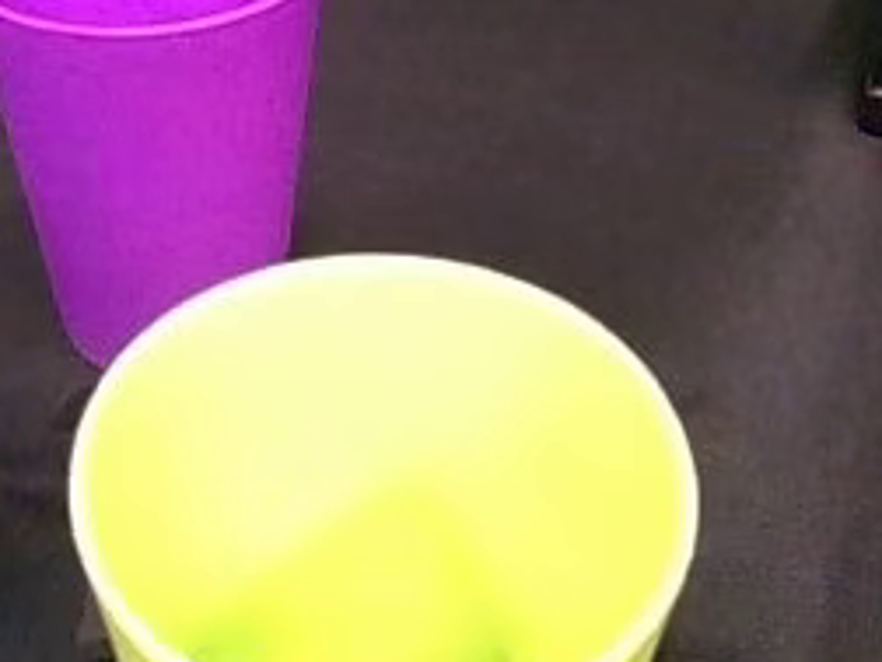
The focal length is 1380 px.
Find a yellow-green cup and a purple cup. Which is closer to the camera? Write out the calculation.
Yellow-green cup: pixel (386, 499), depth ≈ 16.7 cm
Purple cup: pixel (145, 50), depth ≈ 21.2 cm
Comparison: 16.7 < 21.2
Closer to the camera: yellow-green cup
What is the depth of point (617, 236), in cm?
30.1
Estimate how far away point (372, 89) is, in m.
0.35
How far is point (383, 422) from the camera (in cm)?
16.3
